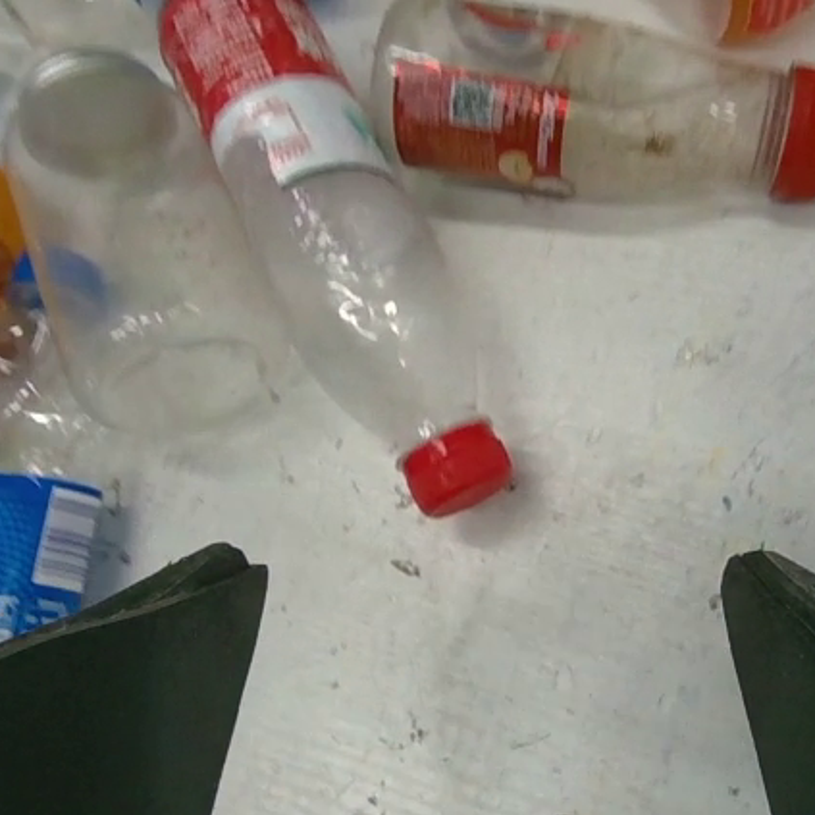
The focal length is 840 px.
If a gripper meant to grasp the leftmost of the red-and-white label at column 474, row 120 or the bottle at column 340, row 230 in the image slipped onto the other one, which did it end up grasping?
the red-and-white label
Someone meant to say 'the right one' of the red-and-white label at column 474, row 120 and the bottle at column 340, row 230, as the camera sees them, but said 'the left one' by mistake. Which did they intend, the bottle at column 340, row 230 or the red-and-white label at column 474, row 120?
the red-and-white label
